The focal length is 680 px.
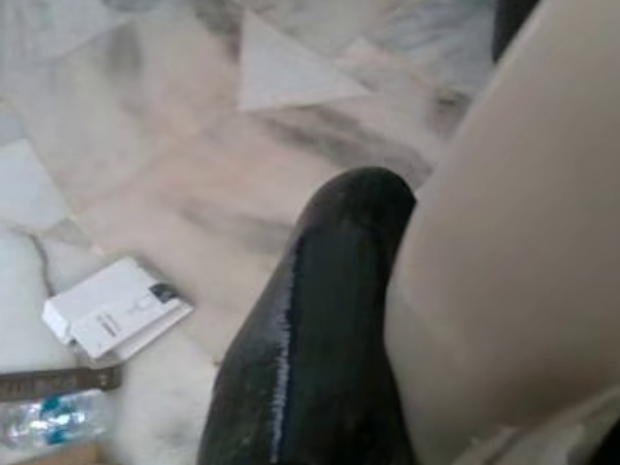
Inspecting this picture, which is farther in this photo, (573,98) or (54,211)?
(54,211)

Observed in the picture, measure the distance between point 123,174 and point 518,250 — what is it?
3.290 feet

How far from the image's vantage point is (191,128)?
107.6 centimetres

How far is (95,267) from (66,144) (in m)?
0.234

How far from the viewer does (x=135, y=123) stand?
3.573ft

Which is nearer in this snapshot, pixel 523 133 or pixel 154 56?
pixel 523 133

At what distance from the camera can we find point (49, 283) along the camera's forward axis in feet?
3.077

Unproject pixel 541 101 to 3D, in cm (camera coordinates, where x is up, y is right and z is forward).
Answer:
(1.5, 2.6, 7.3)

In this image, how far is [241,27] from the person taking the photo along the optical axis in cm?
120.8

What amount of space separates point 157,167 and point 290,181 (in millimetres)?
200

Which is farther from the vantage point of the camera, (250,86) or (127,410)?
(250,86)

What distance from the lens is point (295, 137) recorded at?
105.6 cm

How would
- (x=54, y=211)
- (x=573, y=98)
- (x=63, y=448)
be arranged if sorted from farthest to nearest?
1. (x=54, y=211)
2. (x=63, y=448)
3. (x=573, y=98)

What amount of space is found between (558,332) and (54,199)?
1013 millimetres

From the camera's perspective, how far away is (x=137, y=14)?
123.9cm

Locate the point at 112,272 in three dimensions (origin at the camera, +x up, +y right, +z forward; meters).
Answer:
(-0.050, -0.254, 0.918)

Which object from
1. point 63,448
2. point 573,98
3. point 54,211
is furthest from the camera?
point 54,211

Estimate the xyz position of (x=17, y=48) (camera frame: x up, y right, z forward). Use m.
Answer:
(0.315, -0.493, 1.203)

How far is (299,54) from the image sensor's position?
1.163 m

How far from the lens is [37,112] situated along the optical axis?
1114mm

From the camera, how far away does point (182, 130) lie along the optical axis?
1075 millimetres

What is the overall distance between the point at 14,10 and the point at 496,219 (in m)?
1.356

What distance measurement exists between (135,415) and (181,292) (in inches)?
6.51
